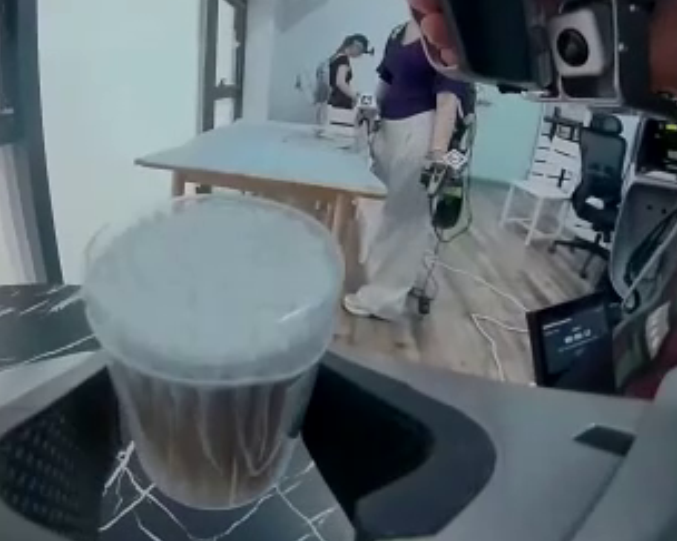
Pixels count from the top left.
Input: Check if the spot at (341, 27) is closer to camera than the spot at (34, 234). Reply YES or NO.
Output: NO
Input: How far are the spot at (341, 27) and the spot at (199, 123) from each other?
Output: 2.36 m
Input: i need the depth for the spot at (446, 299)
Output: 1.96 m
